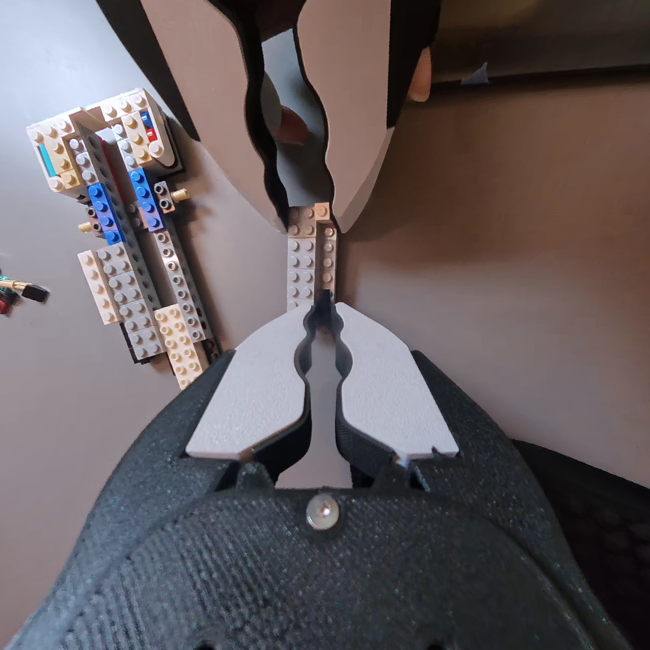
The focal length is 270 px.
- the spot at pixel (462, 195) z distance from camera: 156 mm
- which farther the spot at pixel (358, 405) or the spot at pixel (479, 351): the spot at pixel (479, 351)
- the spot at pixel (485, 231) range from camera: 157 mm
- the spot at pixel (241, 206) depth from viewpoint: 160 mm
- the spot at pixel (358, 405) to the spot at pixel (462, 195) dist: 143 mm
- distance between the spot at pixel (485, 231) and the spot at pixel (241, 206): 142 mm
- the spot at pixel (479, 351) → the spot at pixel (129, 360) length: 216 mm
